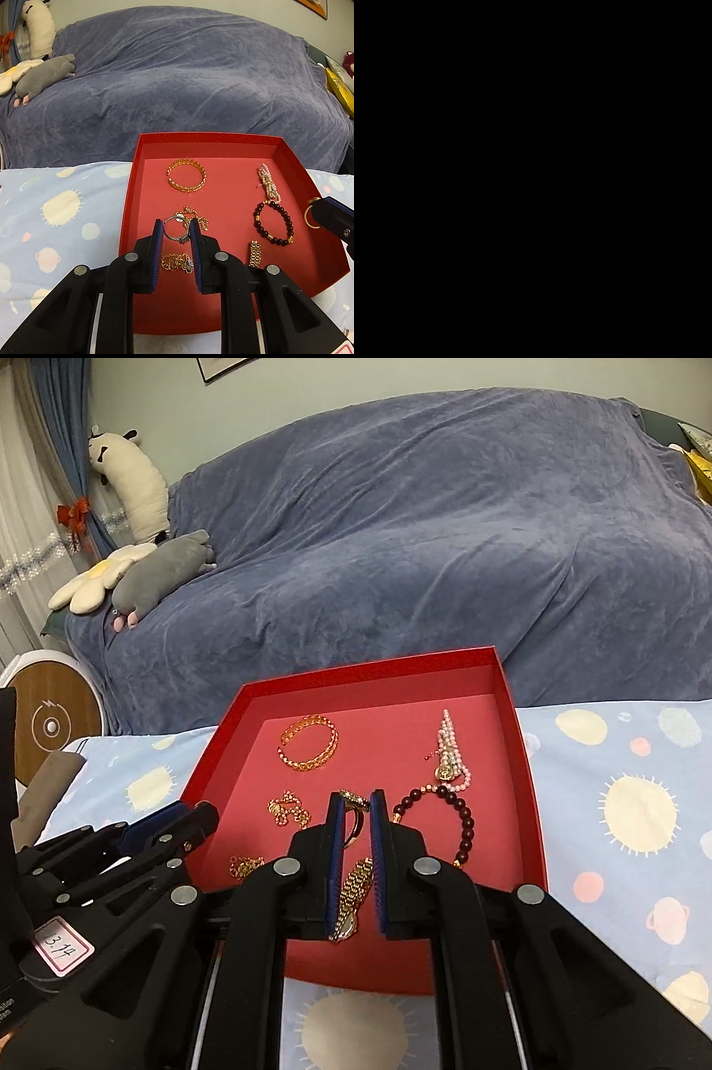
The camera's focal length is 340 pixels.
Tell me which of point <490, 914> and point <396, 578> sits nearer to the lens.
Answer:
Point <490, 914>, by the look of it.
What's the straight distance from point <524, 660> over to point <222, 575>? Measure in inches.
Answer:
The distance is about 34.4 inches.
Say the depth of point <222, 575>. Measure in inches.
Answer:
Looks like 36.5 inches.
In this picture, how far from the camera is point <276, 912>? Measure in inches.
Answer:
Around 2.4 inches.
